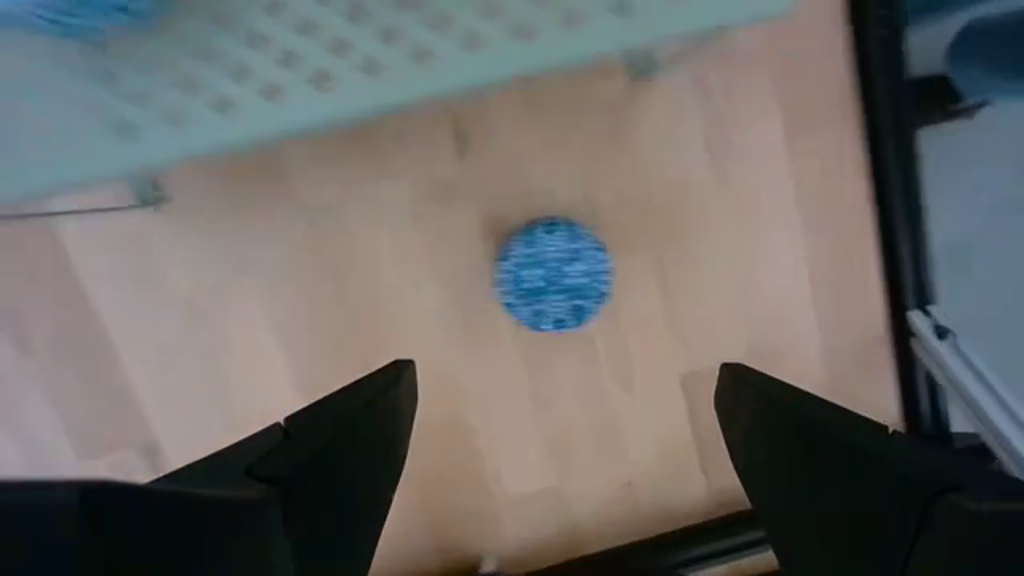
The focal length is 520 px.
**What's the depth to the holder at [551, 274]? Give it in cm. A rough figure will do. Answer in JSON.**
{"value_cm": 28}

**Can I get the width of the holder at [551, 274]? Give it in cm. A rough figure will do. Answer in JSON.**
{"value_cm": 6}

